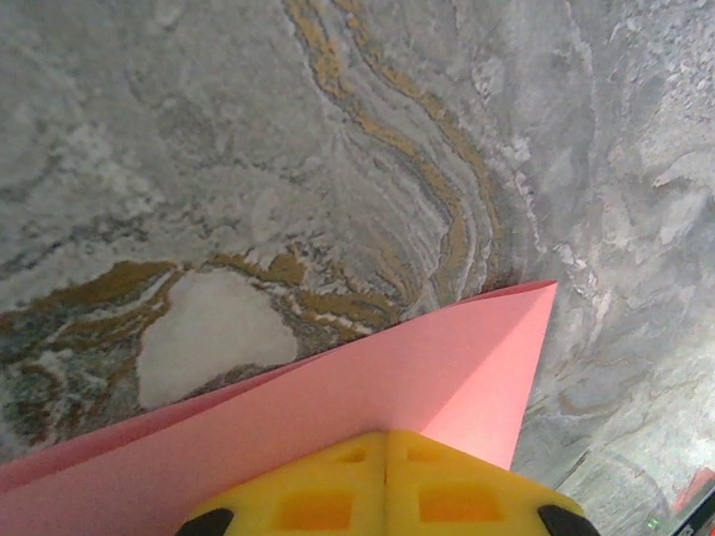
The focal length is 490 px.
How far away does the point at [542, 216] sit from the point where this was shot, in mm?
94 millimetres

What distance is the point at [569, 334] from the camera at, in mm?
121 millimetres

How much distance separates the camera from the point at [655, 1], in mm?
88 millimetres

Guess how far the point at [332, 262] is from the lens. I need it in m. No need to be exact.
0.07 metres

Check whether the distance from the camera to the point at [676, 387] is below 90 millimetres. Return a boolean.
false

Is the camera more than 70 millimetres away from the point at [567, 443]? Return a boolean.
true

